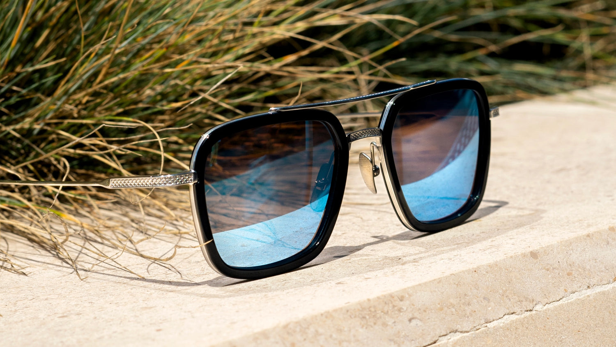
the depth at the black frame seen at (338, 174)? Reply in plain English.
In camera coordinates, the black frame seen at (338, 174) has a depth of 27 cm.

farther from camera: the blue tinted lens seen at (268, 190) or the spot at pixel (35, 80)? Reply in plain English.
In this photo, of the blue tinted lens seen at (268, 190) and the spot at pixel (35, 80), the more distant one is the spot at pixel (35, 80).

Relative to the camera, is the spot at pixel (401, 290) nearer than the nose pad seen at (368, 171)?
Yes

